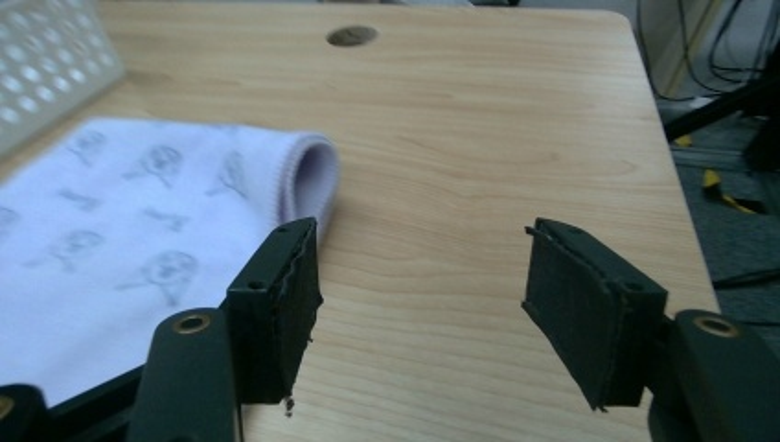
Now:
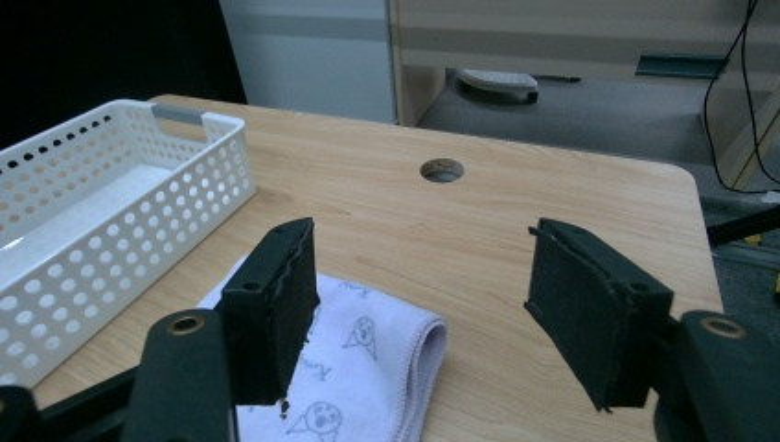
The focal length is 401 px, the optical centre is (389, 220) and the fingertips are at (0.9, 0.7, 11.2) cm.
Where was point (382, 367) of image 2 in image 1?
[251, 203]
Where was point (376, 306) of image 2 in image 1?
[245, 137]
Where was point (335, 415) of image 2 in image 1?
[189, 263]
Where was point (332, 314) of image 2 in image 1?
[195, 161]
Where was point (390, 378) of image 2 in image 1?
[260, 212]
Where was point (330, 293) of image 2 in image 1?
[192, 139]
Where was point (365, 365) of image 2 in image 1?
[233, 207]
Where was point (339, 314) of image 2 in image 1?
[204, 157]
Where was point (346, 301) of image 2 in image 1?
[212, 141]
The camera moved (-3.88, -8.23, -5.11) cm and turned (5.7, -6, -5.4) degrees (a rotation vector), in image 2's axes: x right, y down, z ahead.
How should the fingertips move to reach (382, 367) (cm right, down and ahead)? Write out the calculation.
Match in image 1: (251, 203)
Lens distortion: small
With the camera's turn undone = (251, 203) rotated by (-5.7, 6, 5.4) degrees = (297, 232)
Parallax in y = 232 − 367 = -135 px
Pixels from centre = 232 − 220 = 12 px
Depth = (focal length × move down − pixels from centre × move ahead) / parallax = (401 × (-8.23) − 12 × (-5.11)) / (-135) = (-3300.23 − (-61.32)) / (-135) = -3238.91 / (-135) = 24.0 cm
Right of the camera = (x − centre x) × depth / focal length = (382 − 389) × 24.0 / 401 = -0.4 cm
Down from the camera = (y − centre y) × depth / focal length = (367 − 220) × 24.0 / 401 = 8.8 cm
Offset = (right, down, depth) − fingertips = (-0.4, 8.8, 24.0) − (0.9, 0.7, 11.2) = (-1.3, 8.1, 12.8) cm
Between the fingers? no
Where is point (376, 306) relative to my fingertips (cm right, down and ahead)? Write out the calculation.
Match in image 1: (245, 137)
Lens distortion: small
With the camera's turn undone = (245, 137) rotated by (-5.7, 6, 5.4) degrees = (299, 169)
Parallax in y = 169 − 306 = -137 px
Pixels from centre = 169 − 220 = -51 px
Depth = (focal length × move down − pixels from centre × move ahead) / parallax = (401 × (-8.23) − (-51) × (-5.11)) / (-137) = (-3300.23 − 260.61) / (-137) = -3560.84 / (-137) = 26.0 cm
Right of the camera = (x − centre x) × depth / focal length = (376 − 389) × 26.0 / 401 = -0.8 cm
Down from the camera = (y − centre y) × depth / focal length = (306 − 220) × 26.0 / 401 = 5.6 cm
Offset = (right, down, depth) − fingertips = (-0.8, 5.6, 26.0) − (0.9, 0.7, 11.2) = (-1.7, 4.9, 14.8) cm
Between the fingers? no
